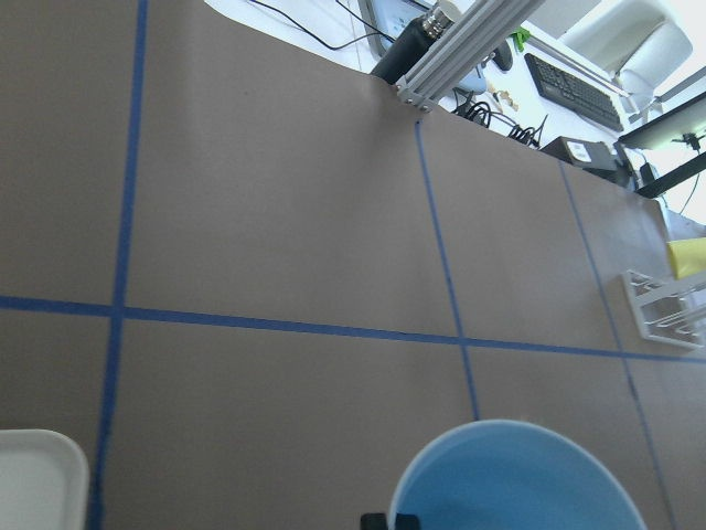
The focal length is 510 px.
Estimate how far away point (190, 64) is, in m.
0.565
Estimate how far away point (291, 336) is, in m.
0.497
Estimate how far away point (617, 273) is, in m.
0.975
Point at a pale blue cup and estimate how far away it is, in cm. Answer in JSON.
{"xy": [493, 474], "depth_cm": 23.0}
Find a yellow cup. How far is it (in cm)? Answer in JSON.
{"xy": [687, 253], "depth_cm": 90.2}
